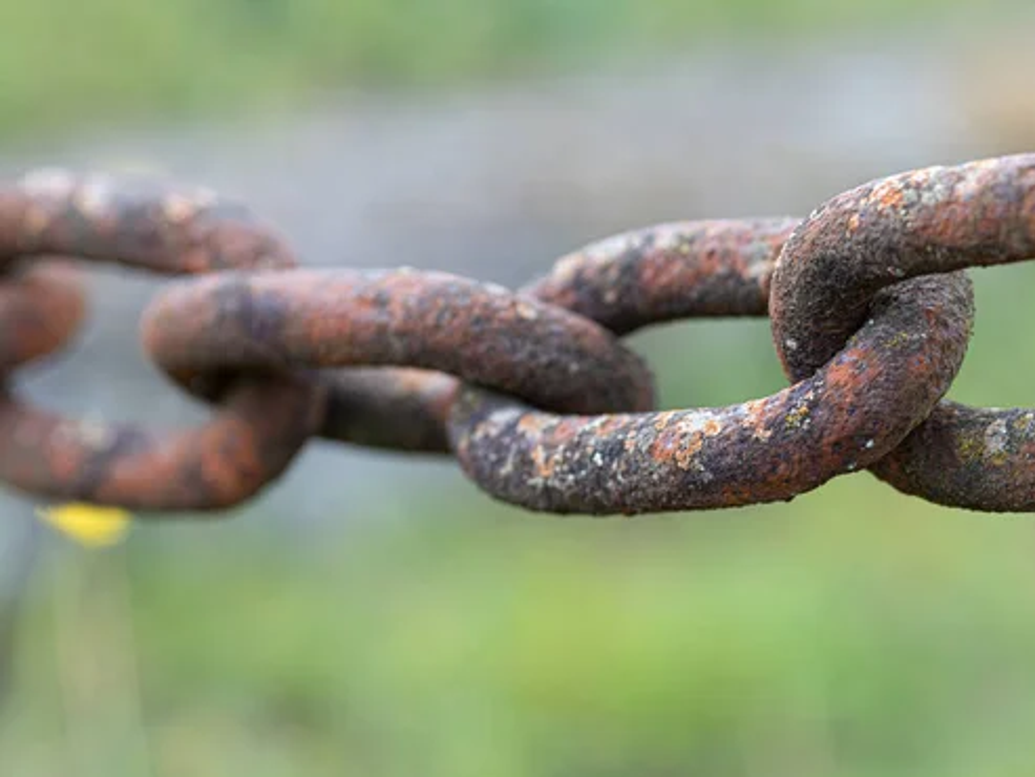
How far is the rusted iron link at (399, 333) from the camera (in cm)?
39.1
